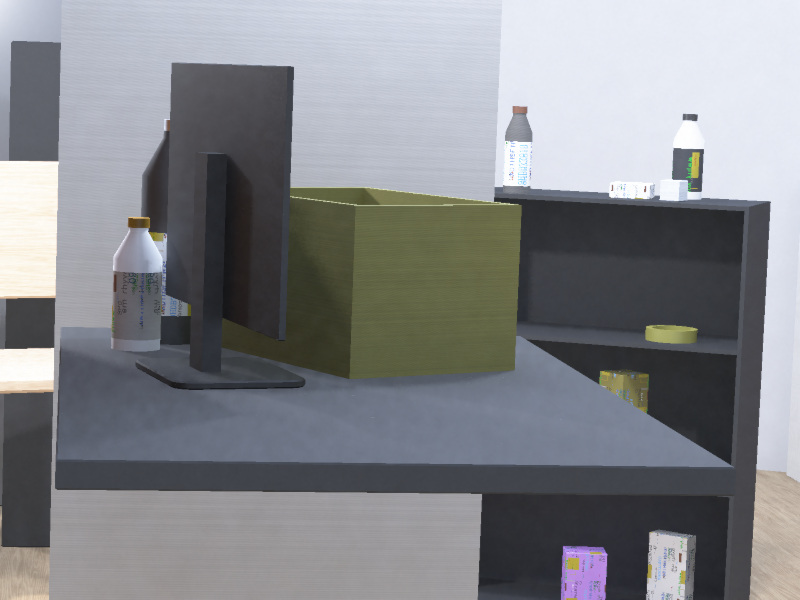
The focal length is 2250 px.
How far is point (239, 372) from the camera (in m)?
2.799
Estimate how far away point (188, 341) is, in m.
3.142
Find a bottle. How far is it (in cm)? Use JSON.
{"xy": [137, 290], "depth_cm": 303.7}
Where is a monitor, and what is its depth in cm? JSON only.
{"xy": [228, 218], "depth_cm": 277.1}
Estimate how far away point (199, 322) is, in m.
2.796
